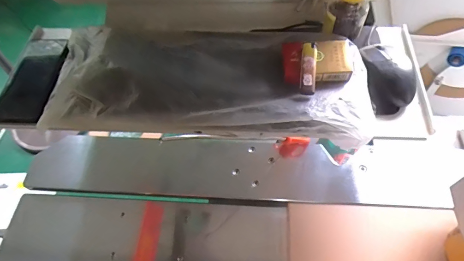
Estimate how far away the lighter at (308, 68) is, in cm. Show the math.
Endpoints: (310, 42), (307, 95)
Physical size ≈ 7.1 cm
Apparent size = √((310 - 307)² + (95 - 42)²) = 53 px
Focal length ≈ 320 px
Depth = focal length × physical size / apparent size = 320 × 7.1 / 53 = 42.9 cm
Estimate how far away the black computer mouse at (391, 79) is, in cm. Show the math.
Endpoints: (378, 43), (394, 114)
Physical size ≈ 10.5 cm
Apparent size = √((394 - 378)² + (114 - 43)²) = 73 px
Depth = focal length × physical size / apparent size = 320 × 10.5 / 73 = 46.0 cm
